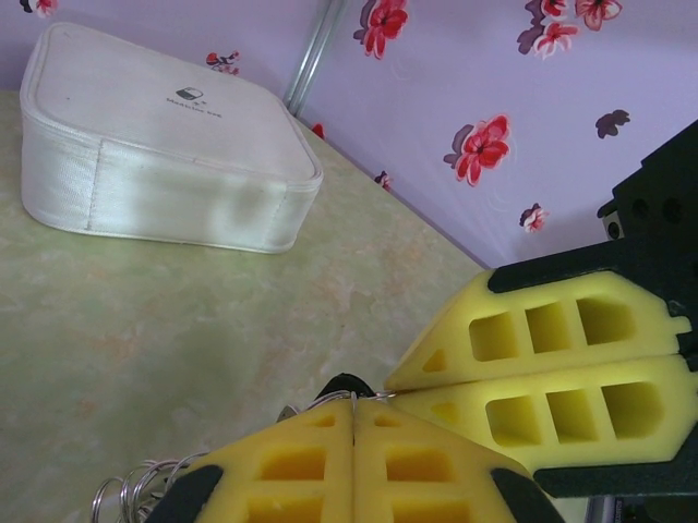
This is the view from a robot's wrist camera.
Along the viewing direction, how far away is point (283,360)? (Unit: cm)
That's 35.5 centimeters.
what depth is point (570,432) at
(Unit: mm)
Looks like 93 millimeters.
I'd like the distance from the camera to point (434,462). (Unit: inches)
2.8 inches, roughly.
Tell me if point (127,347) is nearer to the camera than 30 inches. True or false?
true
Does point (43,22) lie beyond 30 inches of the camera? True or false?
false
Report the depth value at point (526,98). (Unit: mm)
Roughly 638 millimeters from the viewpoint.
